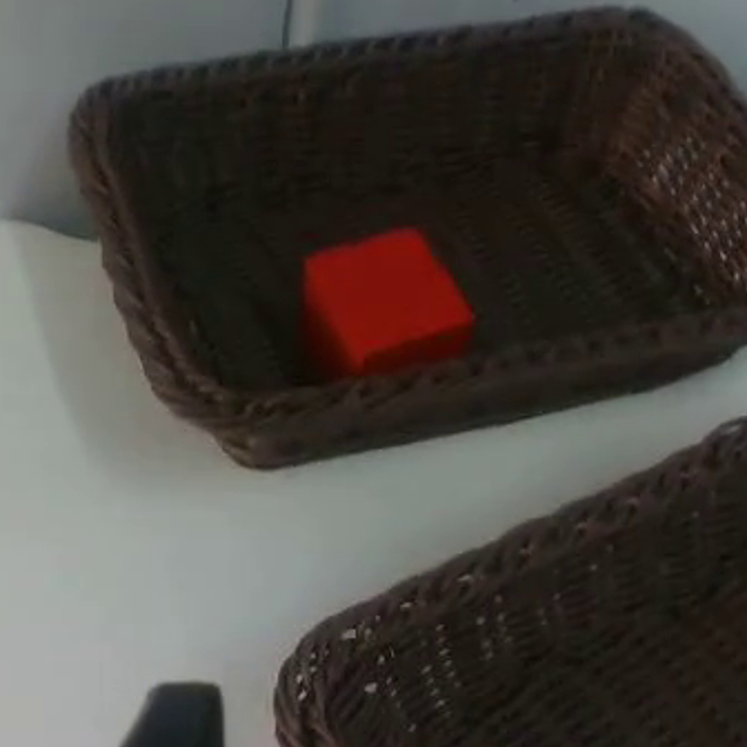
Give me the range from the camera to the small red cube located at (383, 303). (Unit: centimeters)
about 51.3 cm
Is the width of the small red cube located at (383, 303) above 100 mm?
no
